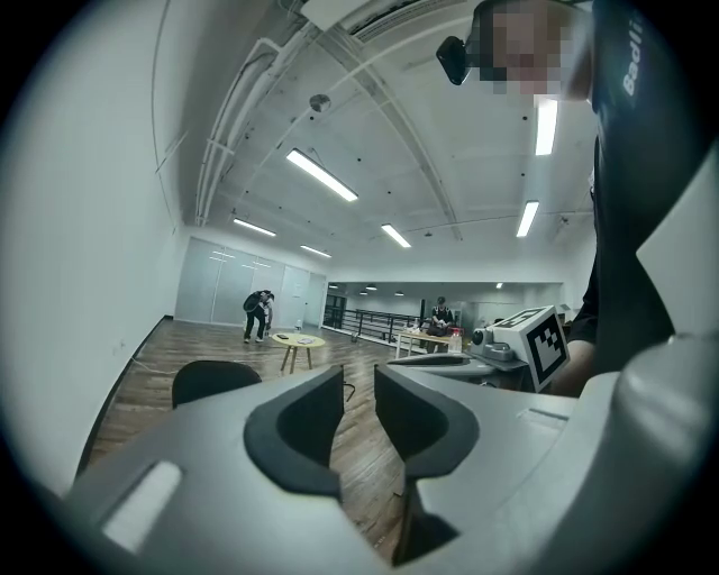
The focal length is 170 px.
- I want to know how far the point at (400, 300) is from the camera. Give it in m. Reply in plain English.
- It's 5.3 m away.
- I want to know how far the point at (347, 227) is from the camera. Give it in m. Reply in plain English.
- It's 5.2 m away.
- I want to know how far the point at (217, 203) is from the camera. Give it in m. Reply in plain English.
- It's 3.7 m away.
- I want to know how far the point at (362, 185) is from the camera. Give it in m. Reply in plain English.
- It's 3.2 m away.
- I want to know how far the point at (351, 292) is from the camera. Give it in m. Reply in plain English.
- It's 6.3 m away.
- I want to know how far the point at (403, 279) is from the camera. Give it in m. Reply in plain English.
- It's 5.1 m away.
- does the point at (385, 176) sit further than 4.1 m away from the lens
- no
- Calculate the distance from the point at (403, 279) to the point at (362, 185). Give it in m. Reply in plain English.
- It's about 2.9 m.
